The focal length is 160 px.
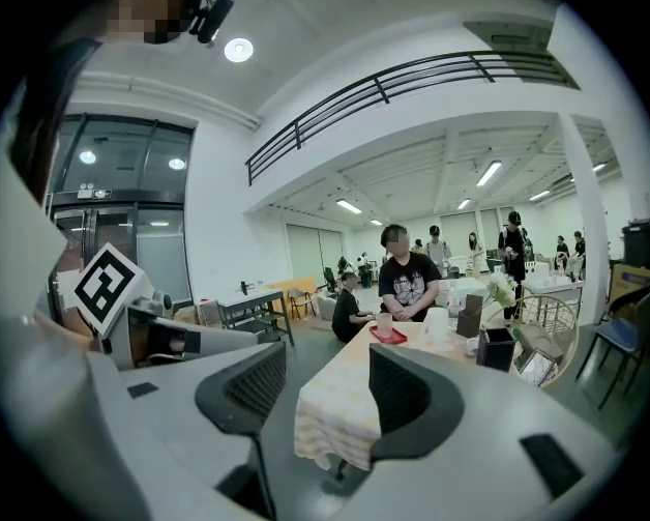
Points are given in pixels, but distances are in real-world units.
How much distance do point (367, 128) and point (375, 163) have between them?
95.4cm

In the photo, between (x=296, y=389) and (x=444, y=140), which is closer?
(x=296, y=389)

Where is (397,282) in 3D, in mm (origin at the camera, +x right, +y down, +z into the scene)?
(560, 166, 1123)

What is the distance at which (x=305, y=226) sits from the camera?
183.53 inches

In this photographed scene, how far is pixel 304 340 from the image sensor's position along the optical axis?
206.9cm

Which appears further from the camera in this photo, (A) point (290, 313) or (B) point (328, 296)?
(B) point (328, 296)

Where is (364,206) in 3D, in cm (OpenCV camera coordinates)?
(124.0, -168.7, 465.5)

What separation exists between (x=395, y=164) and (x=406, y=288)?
247.9 cm

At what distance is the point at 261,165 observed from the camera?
2.865 m

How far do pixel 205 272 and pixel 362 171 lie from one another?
3390mm

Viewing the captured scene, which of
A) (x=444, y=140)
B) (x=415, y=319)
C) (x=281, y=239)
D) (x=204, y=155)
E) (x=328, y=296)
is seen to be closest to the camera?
(x=415, y=319)

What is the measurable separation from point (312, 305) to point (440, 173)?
431.2cm

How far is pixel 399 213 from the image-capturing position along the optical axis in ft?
16.398

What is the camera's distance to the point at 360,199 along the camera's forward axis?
4.039 meters

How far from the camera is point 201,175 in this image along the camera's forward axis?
2.330m

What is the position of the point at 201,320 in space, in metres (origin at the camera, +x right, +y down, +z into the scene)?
(-1.782, 0.851, 1.816)

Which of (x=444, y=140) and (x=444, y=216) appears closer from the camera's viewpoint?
(x=444, y=140)

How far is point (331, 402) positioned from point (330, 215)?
5.308 metres

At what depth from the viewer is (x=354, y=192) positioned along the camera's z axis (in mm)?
3484

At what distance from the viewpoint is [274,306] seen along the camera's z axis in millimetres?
3340

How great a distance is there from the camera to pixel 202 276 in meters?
2.315

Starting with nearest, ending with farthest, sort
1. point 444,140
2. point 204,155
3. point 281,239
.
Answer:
point 444,140
point 204,155
point 281,239

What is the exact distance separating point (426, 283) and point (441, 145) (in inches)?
95.38
